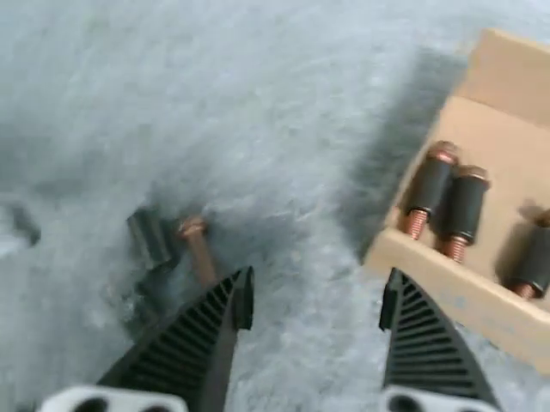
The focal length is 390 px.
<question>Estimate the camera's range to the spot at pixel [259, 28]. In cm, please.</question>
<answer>29.7cm</answer>
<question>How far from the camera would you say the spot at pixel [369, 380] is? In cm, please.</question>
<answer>18.6cm</answer>
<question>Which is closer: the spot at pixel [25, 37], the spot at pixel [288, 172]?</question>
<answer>The spot at pixel [288, 172]</answer>
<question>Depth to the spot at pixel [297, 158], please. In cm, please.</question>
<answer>24.3cm</answer>
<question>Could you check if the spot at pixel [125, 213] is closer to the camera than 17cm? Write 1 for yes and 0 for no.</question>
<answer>0</answer>
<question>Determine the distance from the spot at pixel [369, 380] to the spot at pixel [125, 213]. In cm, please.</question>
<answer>16.1cm</answer>
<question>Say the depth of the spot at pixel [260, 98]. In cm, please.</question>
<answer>26.6cm</answer>
